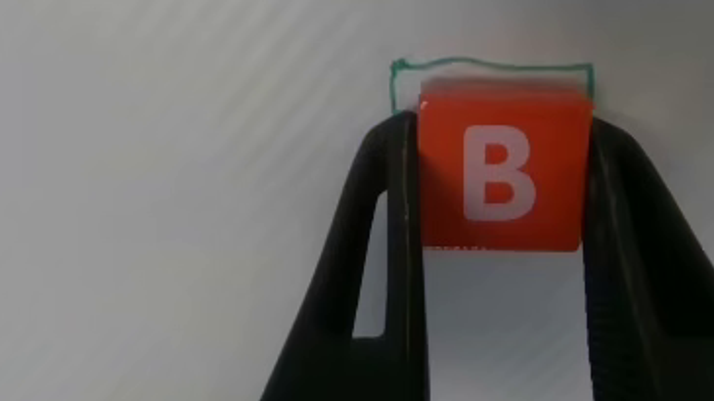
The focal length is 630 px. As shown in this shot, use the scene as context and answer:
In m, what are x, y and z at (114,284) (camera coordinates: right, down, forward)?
(-0.053, 0.018, 0.150)

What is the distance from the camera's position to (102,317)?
154 mm

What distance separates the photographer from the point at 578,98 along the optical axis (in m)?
0.10

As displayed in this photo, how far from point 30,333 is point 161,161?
0.06 metres

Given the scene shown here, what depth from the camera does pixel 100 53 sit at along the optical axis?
126mm

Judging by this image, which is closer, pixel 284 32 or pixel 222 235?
pixel 284 32

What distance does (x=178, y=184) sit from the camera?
0.14m

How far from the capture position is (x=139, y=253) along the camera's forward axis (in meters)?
0.15

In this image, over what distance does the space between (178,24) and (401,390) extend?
8.2 cm

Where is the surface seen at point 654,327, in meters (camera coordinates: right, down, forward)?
(0.037, 0.016, 0.075)

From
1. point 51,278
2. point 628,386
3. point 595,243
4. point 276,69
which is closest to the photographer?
point 628,386

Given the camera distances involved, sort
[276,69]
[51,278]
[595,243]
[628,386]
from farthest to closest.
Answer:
[51,278] → [276,69] → [595,243] → [628,386]

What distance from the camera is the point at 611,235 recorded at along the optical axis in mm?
90

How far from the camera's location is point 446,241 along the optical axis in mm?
116

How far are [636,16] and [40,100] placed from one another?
0.385 feet

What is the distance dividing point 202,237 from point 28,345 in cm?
5.3

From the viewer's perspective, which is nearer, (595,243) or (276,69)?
(595,243)

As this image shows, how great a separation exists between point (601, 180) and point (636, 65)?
0.03 metres

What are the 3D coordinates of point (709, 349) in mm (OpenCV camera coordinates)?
(42, 18, 72)

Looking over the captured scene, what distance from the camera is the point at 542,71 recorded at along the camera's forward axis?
118mm

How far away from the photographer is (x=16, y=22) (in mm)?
126

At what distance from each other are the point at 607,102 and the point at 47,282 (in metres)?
0.13

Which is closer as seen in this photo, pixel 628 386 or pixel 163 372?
pixel 628 386
